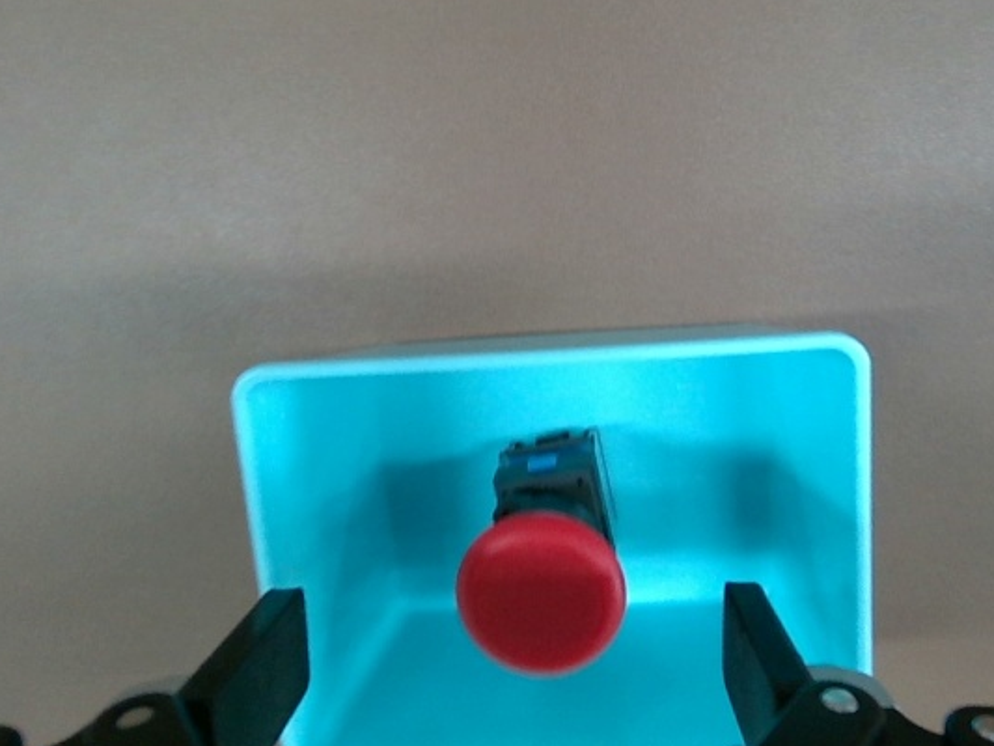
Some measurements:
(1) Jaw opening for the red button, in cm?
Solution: 3.7
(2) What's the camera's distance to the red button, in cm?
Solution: 15.8
